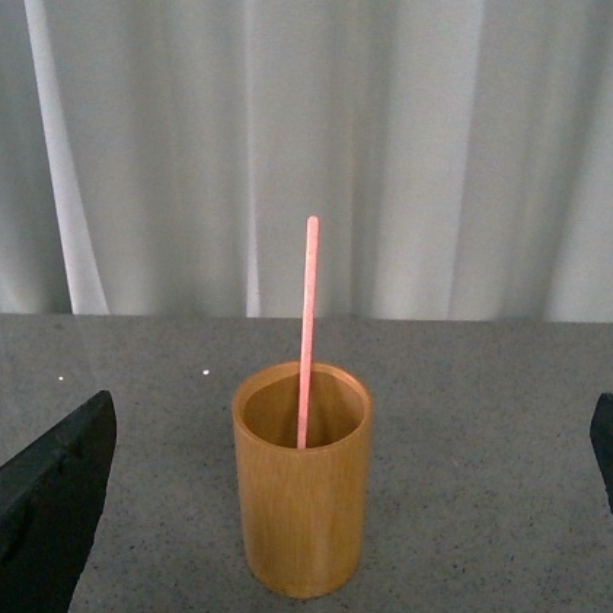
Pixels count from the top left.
How far forward along the gripper's pointing direction does the cup at column 302, row 497 sit relative to the gripper's fingertips, in millimeters?
Answer:
139 mm.
From the camera's perspective on the wrist, up or down to point at the cup at column 302, row 497?
Answer:
Down.
What's the horizontal offset of the cup at column 302, row 497 from the tool tip in this view, in millimeters?
Answer:
Left: 5 mm.
